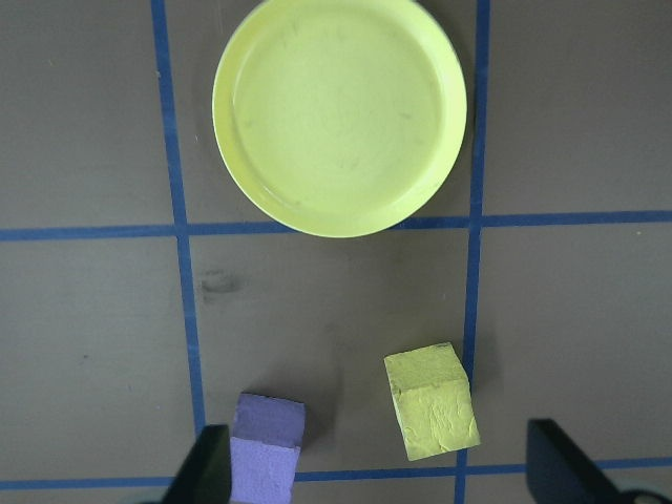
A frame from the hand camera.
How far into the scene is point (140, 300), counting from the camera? 40.8 cm
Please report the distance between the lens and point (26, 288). 40.2 cm
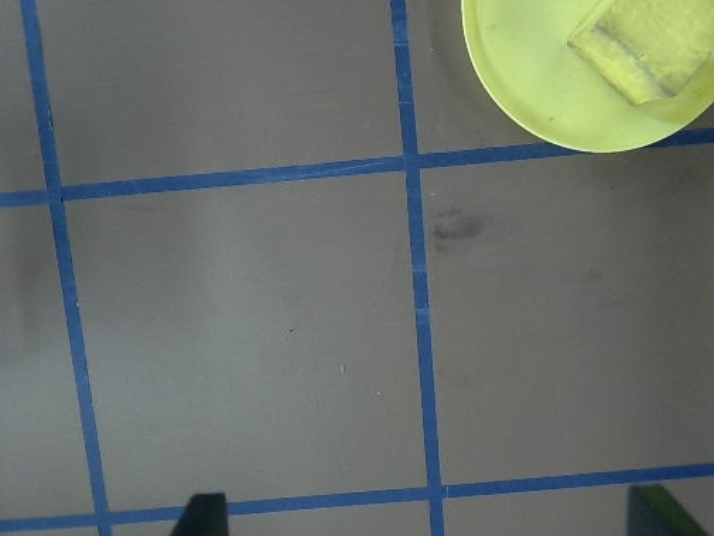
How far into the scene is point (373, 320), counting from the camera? 45.4 cm
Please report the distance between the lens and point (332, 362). 46.0 cm
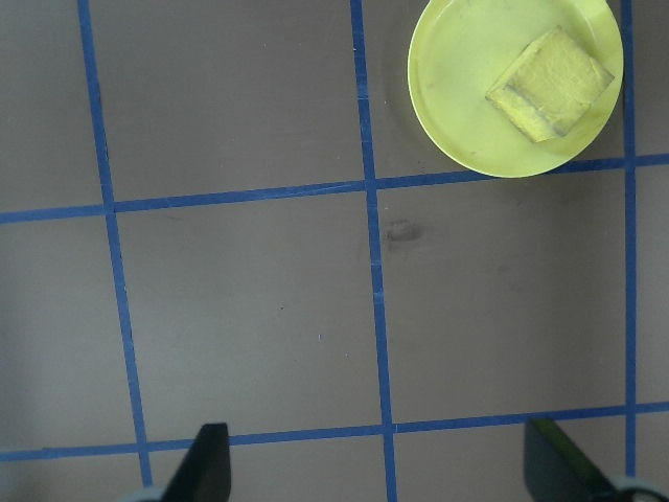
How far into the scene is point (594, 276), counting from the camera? 45.1 cm
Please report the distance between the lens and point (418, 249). 44.9 cm
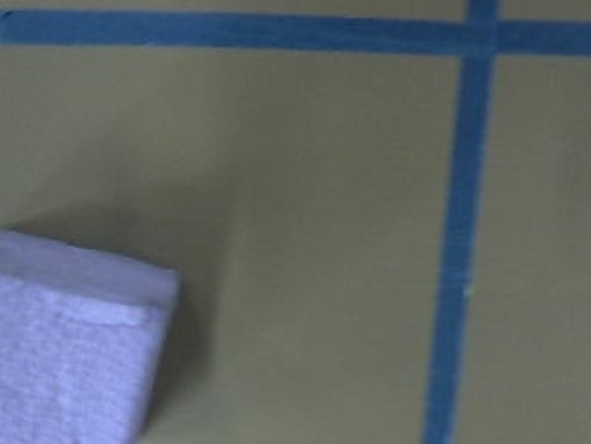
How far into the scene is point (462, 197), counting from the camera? 26.8 cm
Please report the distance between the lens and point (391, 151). 26.4 cm
